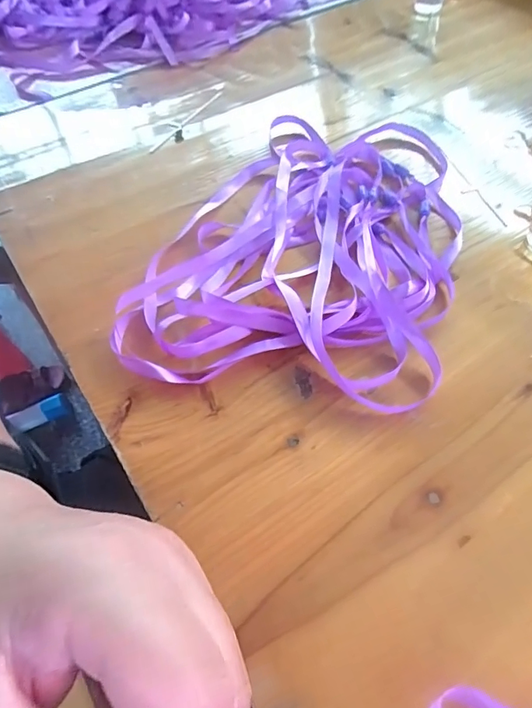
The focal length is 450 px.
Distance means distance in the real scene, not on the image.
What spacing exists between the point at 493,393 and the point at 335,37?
1.605ft

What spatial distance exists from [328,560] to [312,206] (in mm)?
265

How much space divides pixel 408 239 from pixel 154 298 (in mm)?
200

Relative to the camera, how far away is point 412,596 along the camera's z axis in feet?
0.698

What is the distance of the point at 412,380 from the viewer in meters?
0.284

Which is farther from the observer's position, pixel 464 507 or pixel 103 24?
pixel 103 24

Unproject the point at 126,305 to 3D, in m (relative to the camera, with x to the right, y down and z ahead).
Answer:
(-0.096, -0.033, 0.316)

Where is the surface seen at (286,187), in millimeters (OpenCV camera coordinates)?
(16, -133, 367)

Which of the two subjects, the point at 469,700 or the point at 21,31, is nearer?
the point at 469,700

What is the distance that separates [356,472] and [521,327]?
159 mm

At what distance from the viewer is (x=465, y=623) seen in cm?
20.5

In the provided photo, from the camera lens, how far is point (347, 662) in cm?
20.0

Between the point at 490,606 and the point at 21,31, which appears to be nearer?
the point at 490,606

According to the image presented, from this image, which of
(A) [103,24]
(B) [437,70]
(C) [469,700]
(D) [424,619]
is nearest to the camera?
(C) [469,700]

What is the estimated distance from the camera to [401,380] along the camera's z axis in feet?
0.929

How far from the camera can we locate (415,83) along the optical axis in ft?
1.600

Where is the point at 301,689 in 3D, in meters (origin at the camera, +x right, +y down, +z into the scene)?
(0.016, 0.152, 0.195)

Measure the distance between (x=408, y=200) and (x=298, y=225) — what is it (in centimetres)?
9.7

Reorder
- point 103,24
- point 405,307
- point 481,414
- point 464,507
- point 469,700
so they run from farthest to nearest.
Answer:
point 103,24, point 405,307, point 481,414, point 464,507, point 469,700

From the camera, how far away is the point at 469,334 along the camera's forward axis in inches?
11.89

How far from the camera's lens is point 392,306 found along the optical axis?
298mm

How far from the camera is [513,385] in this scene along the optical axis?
0.278 metres

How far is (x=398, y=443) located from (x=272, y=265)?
6.30 inches
